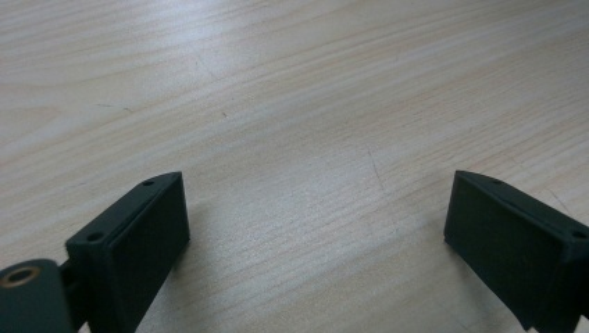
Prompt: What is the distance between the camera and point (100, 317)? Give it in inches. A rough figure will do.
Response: approx. 2 inches

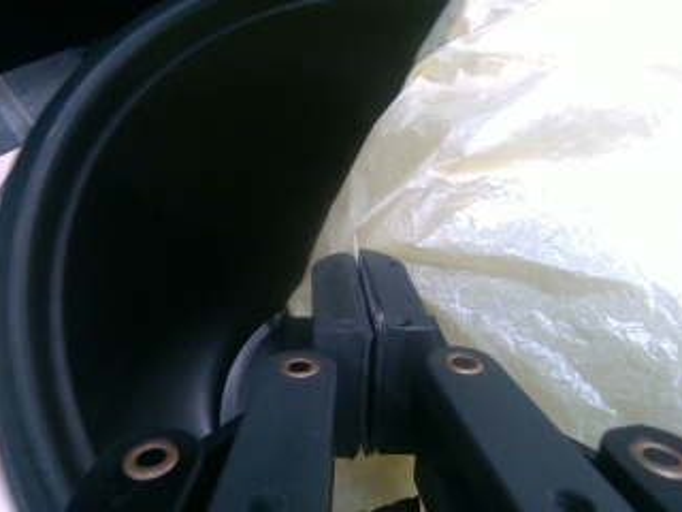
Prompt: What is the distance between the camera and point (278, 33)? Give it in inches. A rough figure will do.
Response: approx. 7 inches

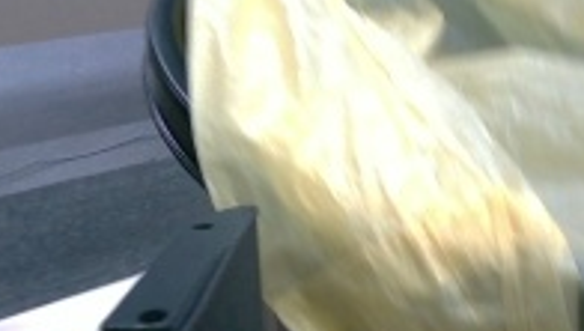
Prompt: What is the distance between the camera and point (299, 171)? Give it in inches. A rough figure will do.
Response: approx. 5 inches

